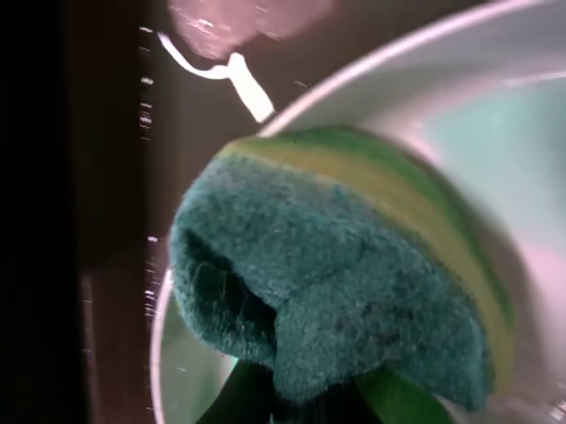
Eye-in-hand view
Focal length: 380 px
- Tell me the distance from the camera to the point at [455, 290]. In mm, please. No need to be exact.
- Maybe 69 millimetres.
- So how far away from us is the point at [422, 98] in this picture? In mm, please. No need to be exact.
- Estimated at 78 millimetres.
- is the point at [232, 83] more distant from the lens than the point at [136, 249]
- nope
